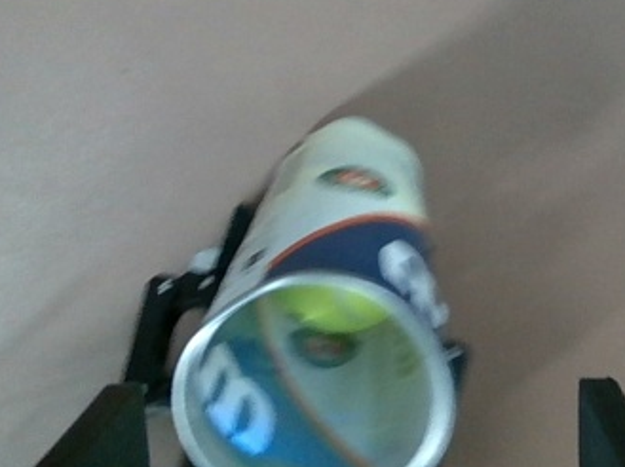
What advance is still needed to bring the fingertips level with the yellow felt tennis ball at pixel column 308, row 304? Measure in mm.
Approximately 82mm.
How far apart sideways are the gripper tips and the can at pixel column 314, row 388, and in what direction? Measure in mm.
About 21mm to the left, I think.
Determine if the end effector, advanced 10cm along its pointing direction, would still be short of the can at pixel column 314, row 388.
no
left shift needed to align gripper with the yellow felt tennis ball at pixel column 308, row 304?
yes
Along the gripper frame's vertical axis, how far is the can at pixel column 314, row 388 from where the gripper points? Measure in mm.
Shift 35mm down.
